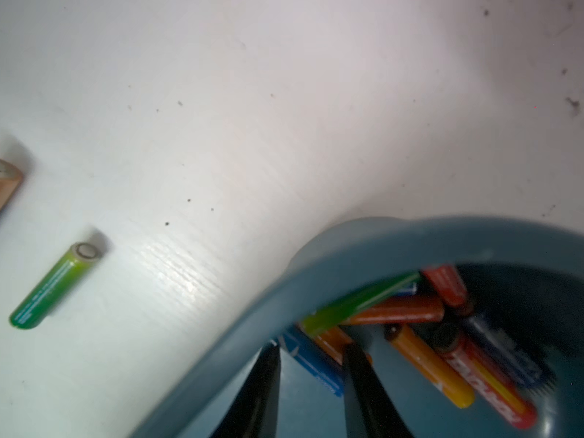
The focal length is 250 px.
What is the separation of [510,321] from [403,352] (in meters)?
0.045

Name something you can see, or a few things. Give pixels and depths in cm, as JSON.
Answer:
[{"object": "blue battery", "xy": [315, 365], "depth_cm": 10.1}]

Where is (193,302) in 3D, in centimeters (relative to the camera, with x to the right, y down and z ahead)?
(-4.1, 3.3, 10.7)

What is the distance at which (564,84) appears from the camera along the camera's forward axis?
83mm

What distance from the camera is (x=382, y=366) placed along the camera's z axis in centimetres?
10.7

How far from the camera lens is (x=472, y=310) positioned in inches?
3.52

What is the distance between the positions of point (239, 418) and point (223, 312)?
4.8 centimetres

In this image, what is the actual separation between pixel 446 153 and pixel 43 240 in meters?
0.164

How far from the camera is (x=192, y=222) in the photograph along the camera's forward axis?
10.0cm

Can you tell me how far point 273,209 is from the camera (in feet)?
0.318

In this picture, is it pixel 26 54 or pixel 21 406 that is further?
pixel 21 406

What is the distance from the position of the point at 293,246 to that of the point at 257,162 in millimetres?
34

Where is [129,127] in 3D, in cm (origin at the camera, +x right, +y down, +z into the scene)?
(-6.0, -3.2, 9.5)

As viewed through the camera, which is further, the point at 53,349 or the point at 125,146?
the point at 53,349

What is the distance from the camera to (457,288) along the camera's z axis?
0.086m

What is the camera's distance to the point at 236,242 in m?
0.101

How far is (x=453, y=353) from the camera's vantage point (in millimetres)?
92
